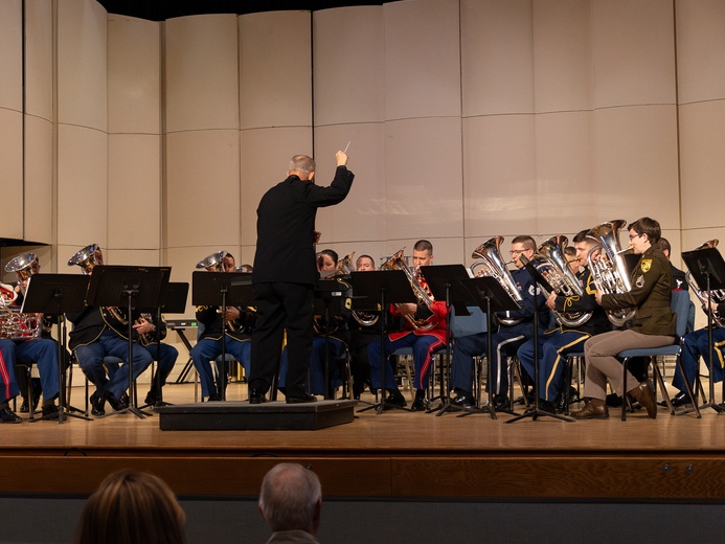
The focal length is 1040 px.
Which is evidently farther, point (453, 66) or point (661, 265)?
point (453, 66)

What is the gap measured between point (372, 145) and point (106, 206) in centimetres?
330

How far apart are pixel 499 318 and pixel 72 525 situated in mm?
3554

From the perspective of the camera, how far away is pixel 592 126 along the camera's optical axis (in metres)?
12.0

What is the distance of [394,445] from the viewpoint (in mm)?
4989

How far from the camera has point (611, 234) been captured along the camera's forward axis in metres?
7.06

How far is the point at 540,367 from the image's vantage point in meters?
7.36

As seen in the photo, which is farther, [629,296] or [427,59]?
[427,59]

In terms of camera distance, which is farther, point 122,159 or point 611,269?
point 122,159

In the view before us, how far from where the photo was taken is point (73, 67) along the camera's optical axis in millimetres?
12013

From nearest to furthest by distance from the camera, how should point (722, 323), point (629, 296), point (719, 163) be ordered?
point (629, 296)
point (722, 323)
point (719, 163)

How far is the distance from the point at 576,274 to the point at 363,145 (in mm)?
5615

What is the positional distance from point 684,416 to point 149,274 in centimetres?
363

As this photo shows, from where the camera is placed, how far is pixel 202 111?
1277 cm

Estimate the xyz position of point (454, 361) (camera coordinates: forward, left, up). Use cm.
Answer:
(765, -68, -66)

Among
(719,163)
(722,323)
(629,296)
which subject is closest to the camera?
(629,296)

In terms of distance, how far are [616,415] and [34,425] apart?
3.78m

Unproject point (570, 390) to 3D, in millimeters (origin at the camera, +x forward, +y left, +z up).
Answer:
(7625, -1521, -868)

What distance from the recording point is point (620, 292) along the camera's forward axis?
22.2 ft

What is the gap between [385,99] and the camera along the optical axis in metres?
12.3

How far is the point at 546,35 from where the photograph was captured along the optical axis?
12.1 m

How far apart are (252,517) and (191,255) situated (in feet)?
26.0

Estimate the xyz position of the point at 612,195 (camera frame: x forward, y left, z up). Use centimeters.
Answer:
(1174, -281, 87)
